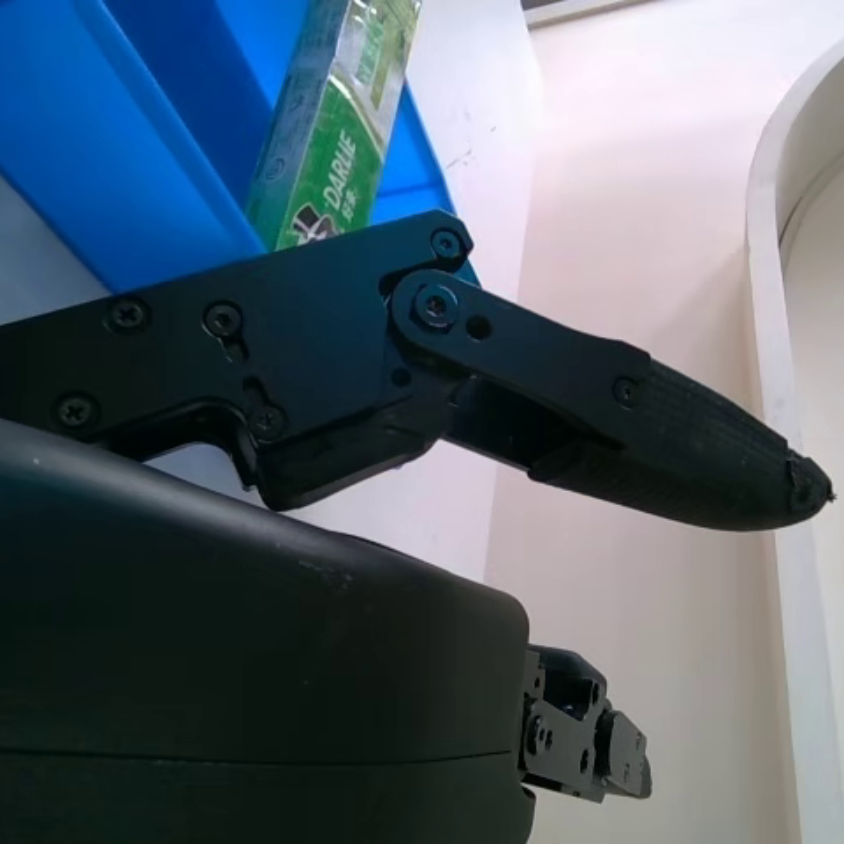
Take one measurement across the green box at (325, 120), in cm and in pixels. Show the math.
Physical size: about 4.1 cm
Opposite edges: (276, 108), (389, 136)
Size in the image = sqrt((389 - 276)^2 + (136 - 108)^2) = 116 px
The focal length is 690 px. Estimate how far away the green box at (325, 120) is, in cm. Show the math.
Depth = focal length * physical size / size in the image = 690 * 4.1 / 116 = 24.4 cm
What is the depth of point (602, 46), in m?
1.114
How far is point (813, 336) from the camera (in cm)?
82.4
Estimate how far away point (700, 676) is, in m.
0.724
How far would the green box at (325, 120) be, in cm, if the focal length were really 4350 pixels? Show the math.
Depth = focal length * physical size / size in the image = 4350 * 4.1 / 116 = 153.8 cm
